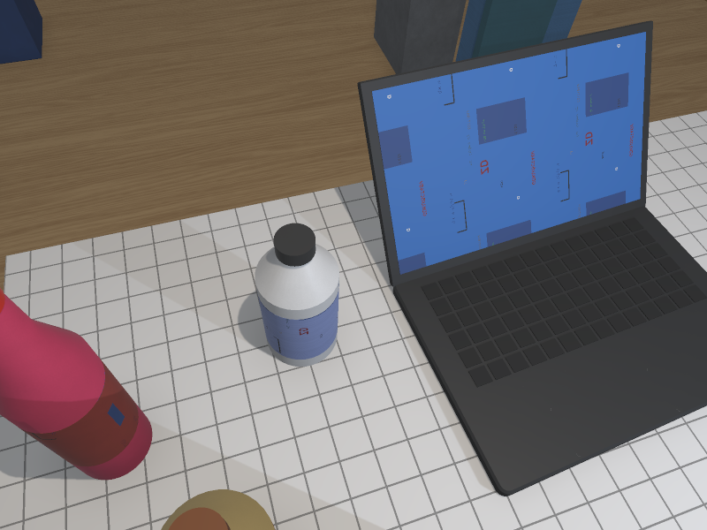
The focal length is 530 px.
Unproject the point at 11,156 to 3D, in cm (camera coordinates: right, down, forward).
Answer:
(-121.7, -38.5, 187.8)

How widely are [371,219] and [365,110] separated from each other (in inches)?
6.02

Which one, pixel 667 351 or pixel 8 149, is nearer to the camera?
pixel 667 351

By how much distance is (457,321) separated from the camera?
1.630 ft

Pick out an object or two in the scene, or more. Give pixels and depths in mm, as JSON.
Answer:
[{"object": "laptop", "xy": [537, 249], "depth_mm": 551}, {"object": "bottle", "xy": [299, 297], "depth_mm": 393}]

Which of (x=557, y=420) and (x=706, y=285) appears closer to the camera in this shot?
(x=557, y=420)

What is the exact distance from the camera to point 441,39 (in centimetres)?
212.1

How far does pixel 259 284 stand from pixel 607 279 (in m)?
0.352

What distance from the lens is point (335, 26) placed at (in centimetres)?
245.2

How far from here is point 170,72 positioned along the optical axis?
2196 millimetres

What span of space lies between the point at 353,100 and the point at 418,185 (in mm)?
1755

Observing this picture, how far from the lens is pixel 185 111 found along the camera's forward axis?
6.753 ft

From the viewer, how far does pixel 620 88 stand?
1.754ft

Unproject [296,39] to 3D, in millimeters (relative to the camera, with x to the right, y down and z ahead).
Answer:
(-256, -1016, 2376)

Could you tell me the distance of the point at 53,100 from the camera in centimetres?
206.5

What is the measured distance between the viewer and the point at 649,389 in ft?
1.531

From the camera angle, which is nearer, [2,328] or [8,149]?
[2,328]

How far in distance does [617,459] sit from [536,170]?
27.6 centimetres
